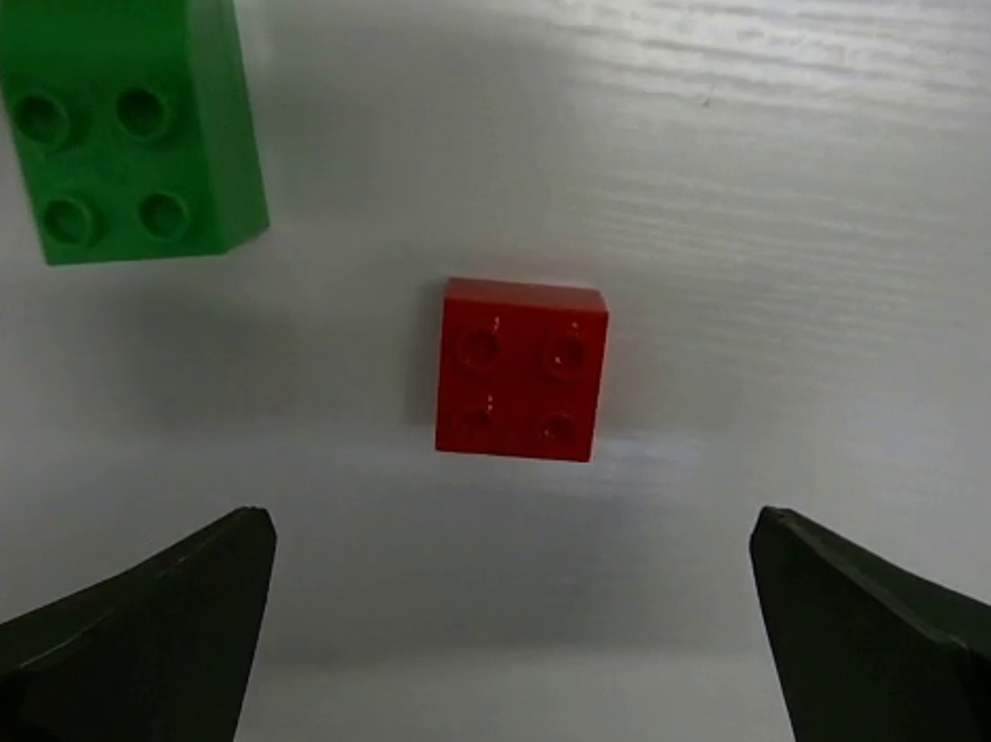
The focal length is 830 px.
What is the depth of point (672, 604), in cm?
19.9
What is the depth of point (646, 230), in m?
0.168
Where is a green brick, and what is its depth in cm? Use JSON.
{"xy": [129, 112], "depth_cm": 13.0}
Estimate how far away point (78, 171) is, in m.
0.132
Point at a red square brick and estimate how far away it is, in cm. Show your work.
Position in the image: (520, 371)
Endpoints: (514, 457), (527, 285)
Size in pixels = sqrt((527 - 514)**2 + (457 - 285)**2) = 172 px
True size ~ 3.4 cm
Depth = focal length * true size / size in pixels = 830 * 3.4 / 172 = 16.4 cm
